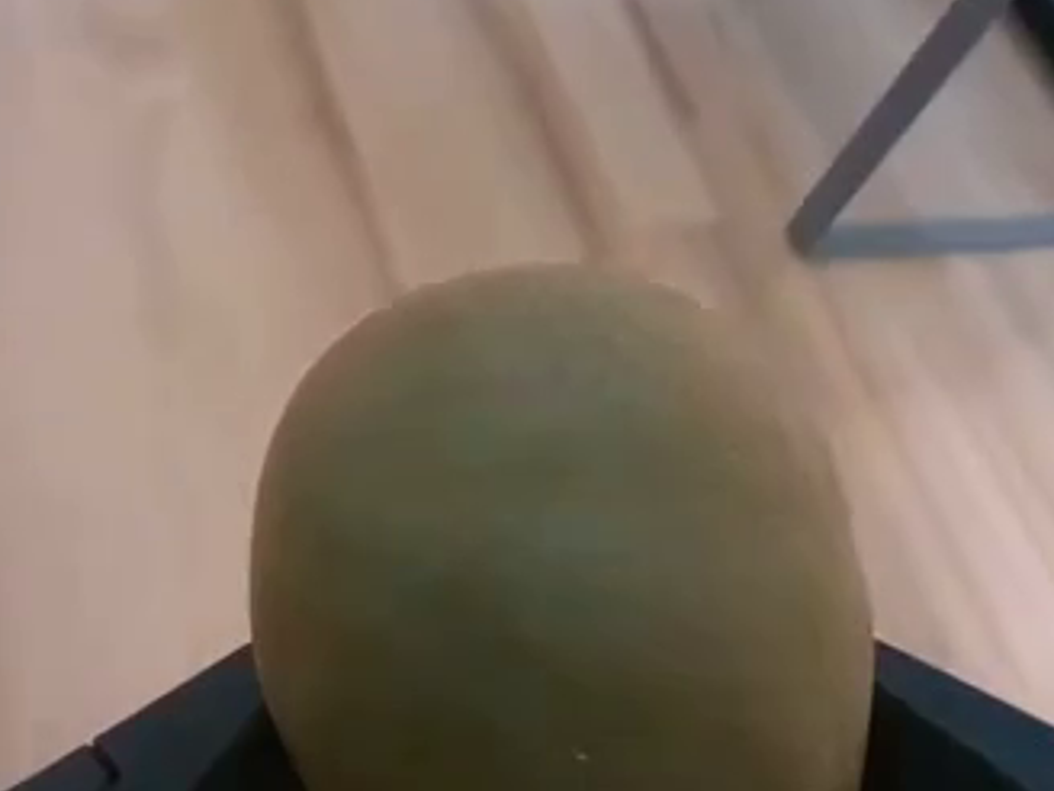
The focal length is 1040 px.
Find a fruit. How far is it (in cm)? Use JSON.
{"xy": [563, 641], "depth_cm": 6.4}
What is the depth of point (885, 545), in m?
0.335
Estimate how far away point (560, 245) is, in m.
0.351
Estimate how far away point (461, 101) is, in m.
0.369
